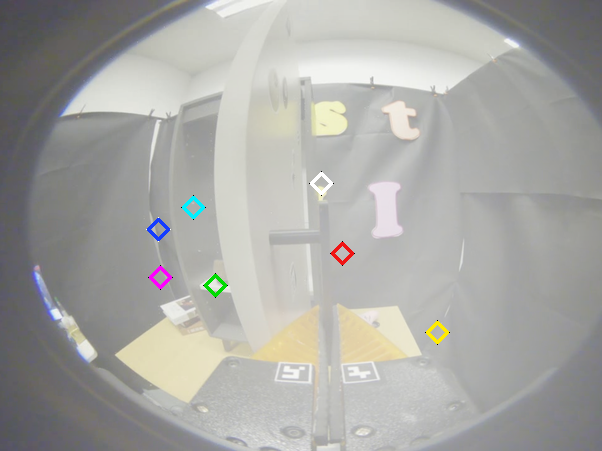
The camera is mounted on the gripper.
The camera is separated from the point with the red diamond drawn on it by 98.4 cm.
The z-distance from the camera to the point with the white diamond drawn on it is 96.0 cm.
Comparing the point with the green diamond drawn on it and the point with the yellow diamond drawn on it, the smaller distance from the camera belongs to the point with the green diamond drawn on it.
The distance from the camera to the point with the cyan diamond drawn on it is 58.1 cm.
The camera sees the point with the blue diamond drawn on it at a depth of 108.9 cm.
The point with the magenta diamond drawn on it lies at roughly 106.7 cm from the camera.
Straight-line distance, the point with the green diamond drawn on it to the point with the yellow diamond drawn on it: 134.2 cm.
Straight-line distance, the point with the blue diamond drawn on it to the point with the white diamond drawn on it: 108.5 cm.
